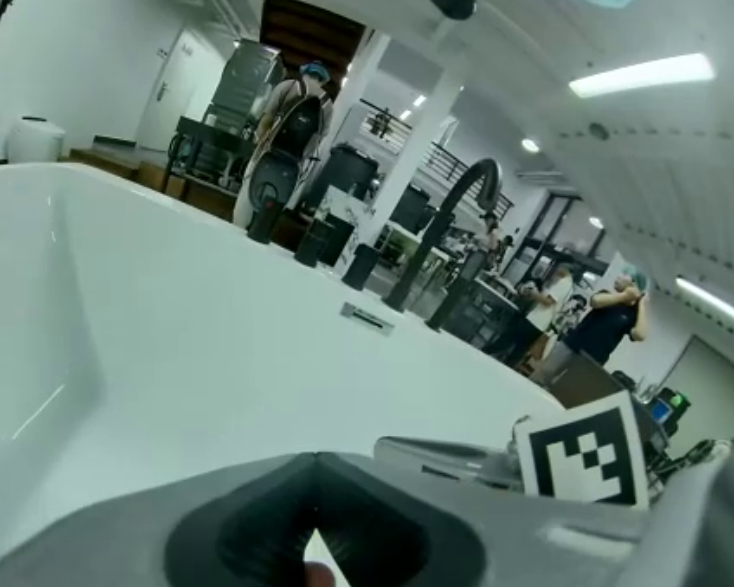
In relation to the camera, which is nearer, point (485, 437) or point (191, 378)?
point (191, 378)

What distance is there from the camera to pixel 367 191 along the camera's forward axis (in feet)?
9.897

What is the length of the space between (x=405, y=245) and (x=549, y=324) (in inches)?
76.37

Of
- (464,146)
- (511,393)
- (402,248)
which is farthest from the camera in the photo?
(464,146)

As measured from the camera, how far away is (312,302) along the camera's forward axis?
1.534ft

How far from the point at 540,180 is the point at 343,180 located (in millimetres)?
8594

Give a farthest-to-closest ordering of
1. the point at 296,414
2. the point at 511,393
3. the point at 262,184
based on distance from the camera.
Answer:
the point at 262,184 > the point at 511,393 > the point at 296,414

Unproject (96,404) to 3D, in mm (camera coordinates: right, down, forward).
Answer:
(-580, 226, 351)

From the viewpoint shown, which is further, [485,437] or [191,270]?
[485,437]

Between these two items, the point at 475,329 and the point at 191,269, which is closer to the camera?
the point at 191,269

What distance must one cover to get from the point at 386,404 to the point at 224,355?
0.361m

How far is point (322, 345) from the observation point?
1.600 ft

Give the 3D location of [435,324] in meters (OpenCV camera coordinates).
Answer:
(0.147, 0.065, 0.563)

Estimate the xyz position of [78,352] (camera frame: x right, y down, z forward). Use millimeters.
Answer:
(-603, 105, 345)

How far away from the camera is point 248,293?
43.8cm

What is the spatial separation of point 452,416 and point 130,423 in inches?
30.33

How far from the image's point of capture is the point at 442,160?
835.0 centimetres

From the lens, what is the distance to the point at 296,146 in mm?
1628

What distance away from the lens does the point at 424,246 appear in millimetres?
513

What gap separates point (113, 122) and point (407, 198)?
396.5 centimetres

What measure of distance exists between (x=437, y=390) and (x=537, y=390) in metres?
0.348

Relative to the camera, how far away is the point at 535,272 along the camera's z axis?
7719 mm

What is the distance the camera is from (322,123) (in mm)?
1667
